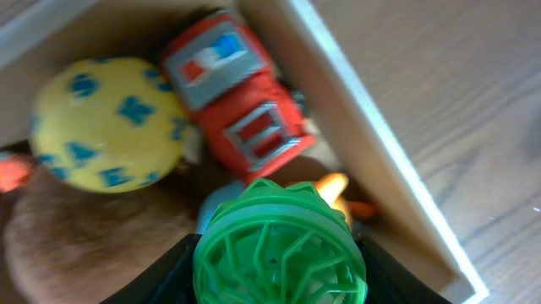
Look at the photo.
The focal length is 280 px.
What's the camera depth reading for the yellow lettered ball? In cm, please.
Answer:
roughly 11 cm
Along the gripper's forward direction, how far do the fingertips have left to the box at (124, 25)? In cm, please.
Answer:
roughly 7 cm
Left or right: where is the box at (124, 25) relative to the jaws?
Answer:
left
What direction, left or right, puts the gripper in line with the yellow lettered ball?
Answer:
left
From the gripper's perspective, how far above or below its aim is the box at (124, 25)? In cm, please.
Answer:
7 cm up
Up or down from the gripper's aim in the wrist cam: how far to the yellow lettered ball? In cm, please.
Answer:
4 cm up
